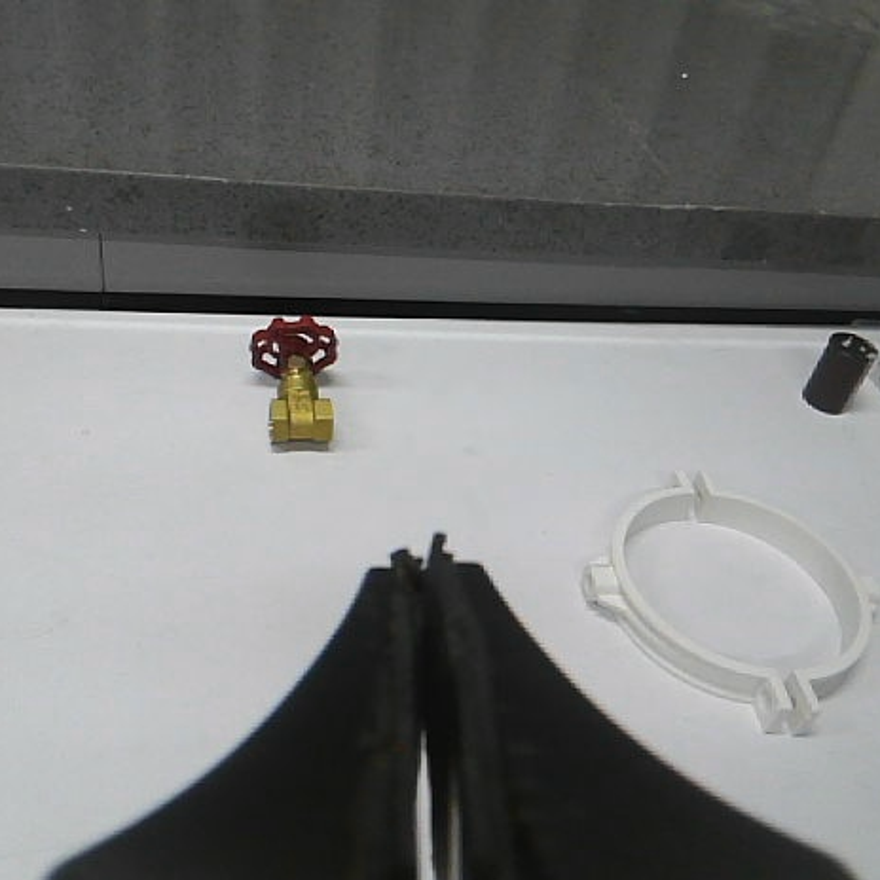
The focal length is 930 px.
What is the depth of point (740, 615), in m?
0.472
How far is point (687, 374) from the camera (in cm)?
63.0
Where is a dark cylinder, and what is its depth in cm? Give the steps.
Position in the image: (848, 355)
Opposite edges: (820, 408), (858, 336)
Apparent size = sqrt((858 - 820)^2 + (408 - 336)^2) = 81 px
Physical size: about 5.1 cm
Depth = focal length * physical size / apparent size = 930 * 5.1 / 81 = 58.6 cm
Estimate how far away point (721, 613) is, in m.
0.472
